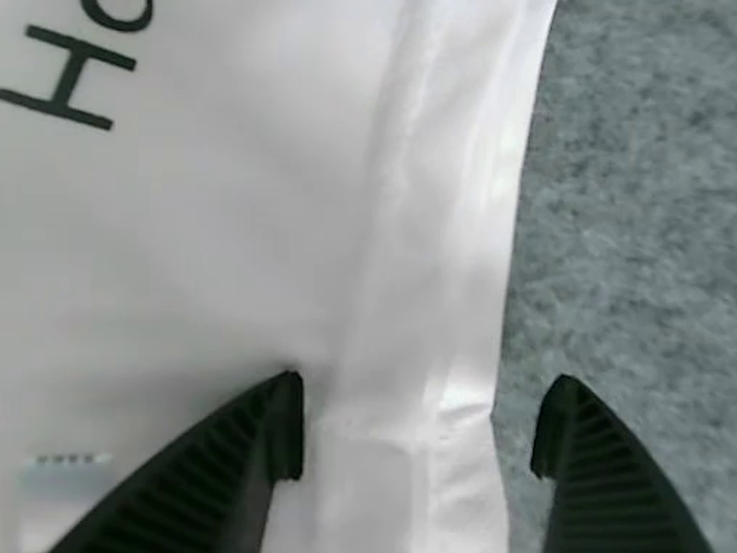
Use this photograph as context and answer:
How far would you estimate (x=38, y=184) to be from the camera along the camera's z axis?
12.3 cm

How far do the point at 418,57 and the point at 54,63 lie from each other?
0.222 feet

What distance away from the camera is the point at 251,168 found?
12.8 centimetres

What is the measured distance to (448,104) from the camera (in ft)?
0.427

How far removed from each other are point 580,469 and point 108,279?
0.090 meters

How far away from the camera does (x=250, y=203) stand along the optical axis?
0.420 ft

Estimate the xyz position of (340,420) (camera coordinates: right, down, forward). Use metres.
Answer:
(-0.006, 0.029, 0.132)

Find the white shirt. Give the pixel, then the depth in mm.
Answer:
(168, 245), 126 mm

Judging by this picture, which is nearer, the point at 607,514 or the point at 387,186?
the point at 607,514

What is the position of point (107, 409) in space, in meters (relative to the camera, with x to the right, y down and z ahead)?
(-0.050, 0.025, 0.127)

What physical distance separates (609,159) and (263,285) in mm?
75

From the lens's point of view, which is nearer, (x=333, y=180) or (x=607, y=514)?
(x=607, y=514)

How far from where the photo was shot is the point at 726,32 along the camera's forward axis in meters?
0.134

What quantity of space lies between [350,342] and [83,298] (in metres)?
0.051

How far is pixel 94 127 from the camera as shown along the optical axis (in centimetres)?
12.4

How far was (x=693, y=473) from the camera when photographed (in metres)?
0.137

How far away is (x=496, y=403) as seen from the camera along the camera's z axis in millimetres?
136
